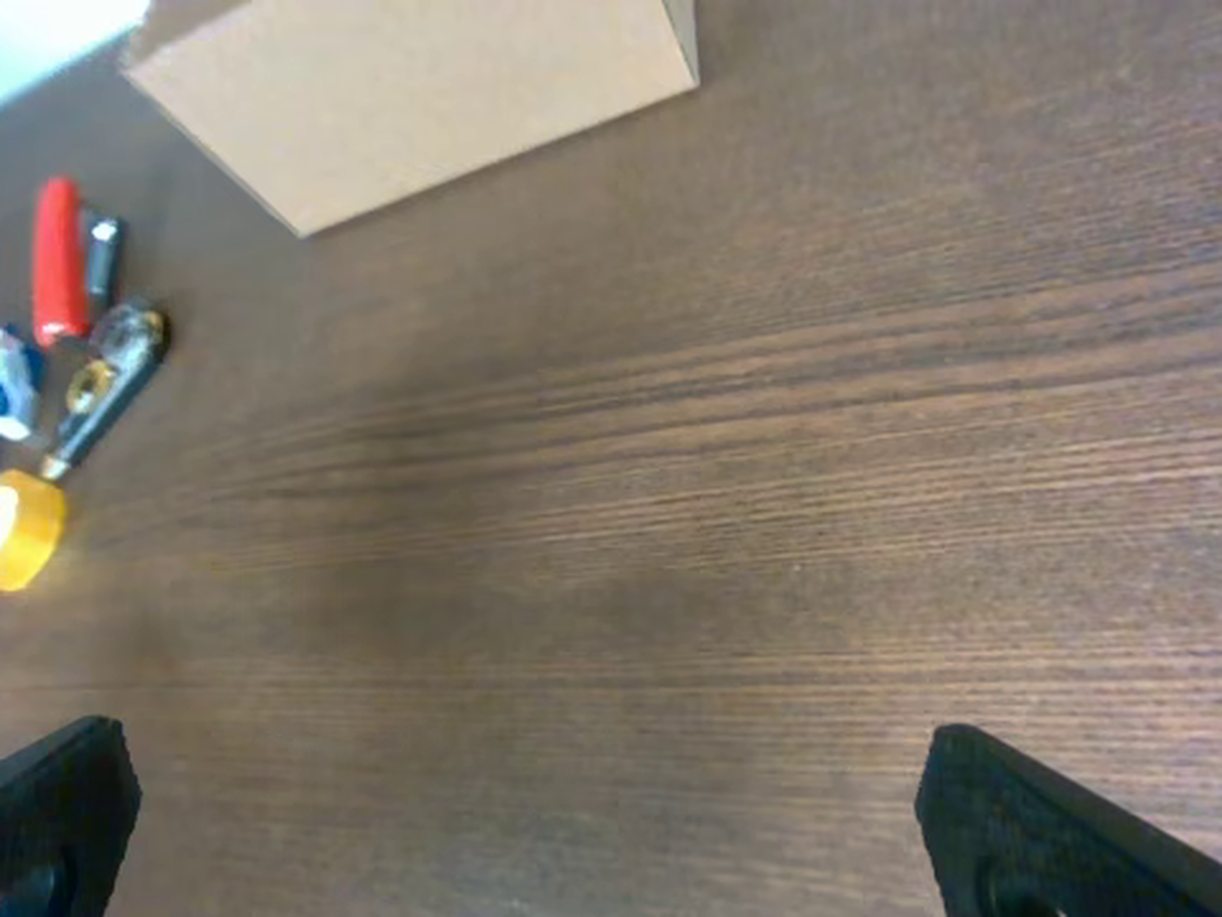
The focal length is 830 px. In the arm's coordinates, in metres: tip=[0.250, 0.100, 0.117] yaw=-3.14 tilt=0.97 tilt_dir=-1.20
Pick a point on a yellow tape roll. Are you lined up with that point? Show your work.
Yellow tape roll: pixel (8, 538)
Where the gripper would land, going straight down: (780, 810)
Error right in the image ≈ -0.333 m
Error up in the image ≈ 0.118 m
Image right, in the arm's axes = (cos(yaw), sin(yaw)) = (cos(-3.14), sin(-3.14)) = (-1.000, -0.002)
Image up, in the arm's axes = (-sin(yaw), cos(yaw)) = (0.002, -1.000)
Move = error right · image right + error up · image up = -0.333 · (-1.000, -0.002) + 0.118 · (0.002, -1.000) = (0.333, -0.117) m
Goal = tip + move = (0.250, 0.100) + (0.333, -0.117) = (0.583, -0.017) m
Distance to move = √(0.333² + (-0.117)²) = 0.353 m
Lined up (within 0.02 m)? 0.353 ≥ 0.02, so no
